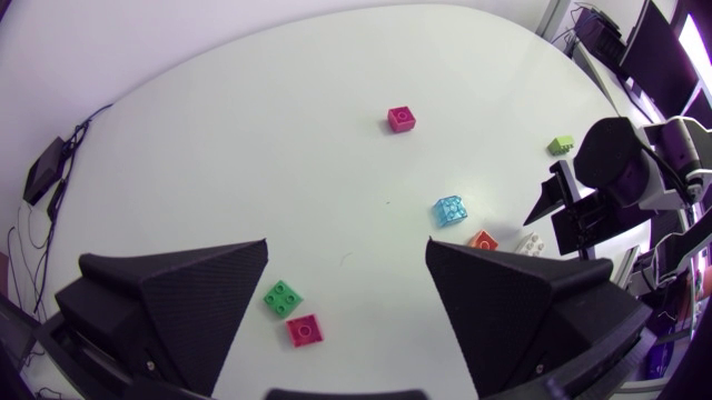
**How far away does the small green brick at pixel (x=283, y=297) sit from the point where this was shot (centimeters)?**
24.4 cm

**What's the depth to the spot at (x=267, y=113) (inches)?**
15.2 in

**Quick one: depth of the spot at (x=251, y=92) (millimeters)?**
413 mm

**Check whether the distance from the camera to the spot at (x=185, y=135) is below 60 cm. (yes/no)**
Yes

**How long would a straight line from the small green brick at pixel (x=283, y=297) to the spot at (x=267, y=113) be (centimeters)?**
27.9 cm

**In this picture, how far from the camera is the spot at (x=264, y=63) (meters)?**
0.453 m

